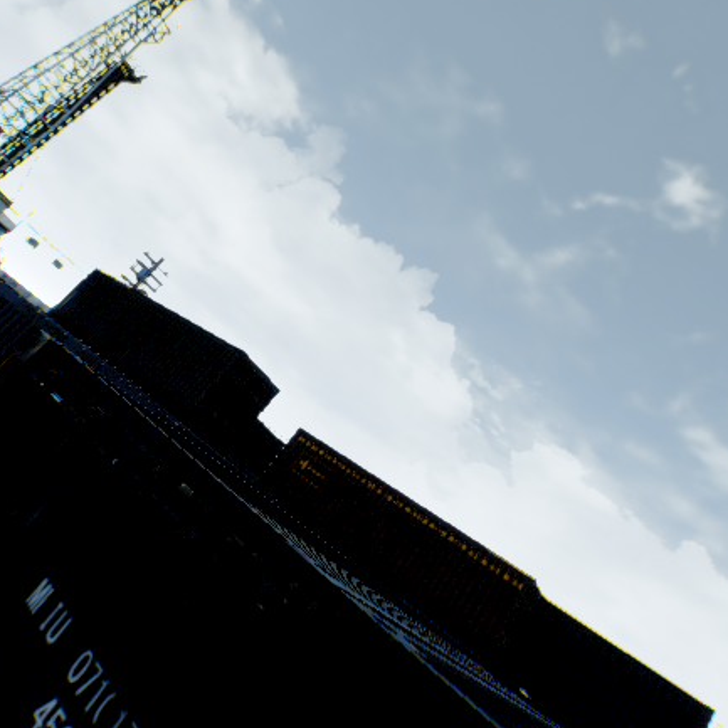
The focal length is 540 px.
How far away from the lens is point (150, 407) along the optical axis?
694 centimetres

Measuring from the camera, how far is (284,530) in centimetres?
494

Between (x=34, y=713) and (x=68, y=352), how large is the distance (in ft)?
6.00

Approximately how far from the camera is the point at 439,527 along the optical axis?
20893 mm

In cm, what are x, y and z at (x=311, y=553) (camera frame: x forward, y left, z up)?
(463, 43, -158)

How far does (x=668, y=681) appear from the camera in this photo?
18049 millimetres

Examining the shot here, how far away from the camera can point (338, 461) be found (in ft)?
79.4

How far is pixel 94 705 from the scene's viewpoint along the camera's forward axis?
185cm

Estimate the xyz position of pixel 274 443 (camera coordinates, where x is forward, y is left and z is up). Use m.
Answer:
(39.51, 6.44, -5.63)

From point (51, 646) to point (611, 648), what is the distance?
2139 centimetres

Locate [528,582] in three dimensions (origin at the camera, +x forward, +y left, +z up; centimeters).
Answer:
(1866, -556, -732)

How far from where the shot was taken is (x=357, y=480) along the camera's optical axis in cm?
2331

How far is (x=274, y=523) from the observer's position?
4.87 meters

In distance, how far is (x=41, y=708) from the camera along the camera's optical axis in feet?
6.28
